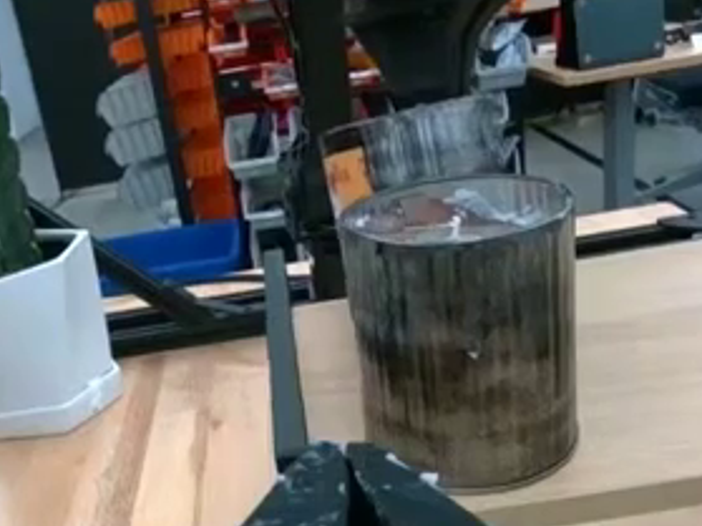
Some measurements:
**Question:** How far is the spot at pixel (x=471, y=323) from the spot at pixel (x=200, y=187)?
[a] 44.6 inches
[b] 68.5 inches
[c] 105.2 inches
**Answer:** [c]

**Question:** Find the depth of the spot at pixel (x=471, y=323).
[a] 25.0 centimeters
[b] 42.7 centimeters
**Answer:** [a]

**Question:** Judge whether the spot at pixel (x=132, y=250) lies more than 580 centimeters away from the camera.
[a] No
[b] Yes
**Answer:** [a]

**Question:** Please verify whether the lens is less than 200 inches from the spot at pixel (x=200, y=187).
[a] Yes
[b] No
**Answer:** [a]

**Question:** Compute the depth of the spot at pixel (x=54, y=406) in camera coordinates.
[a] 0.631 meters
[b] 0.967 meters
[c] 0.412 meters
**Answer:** [a]

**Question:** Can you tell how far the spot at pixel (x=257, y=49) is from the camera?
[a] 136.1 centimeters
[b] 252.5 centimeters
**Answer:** [b]

